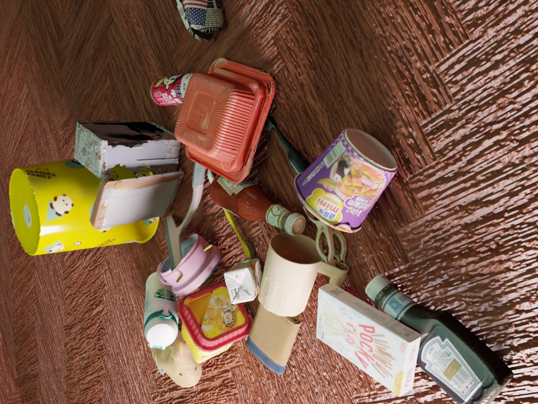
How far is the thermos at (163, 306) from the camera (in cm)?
102.3
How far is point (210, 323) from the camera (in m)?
0.908
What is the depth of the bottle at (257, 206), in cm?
83.7
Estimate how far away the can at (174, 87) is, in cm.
96.1
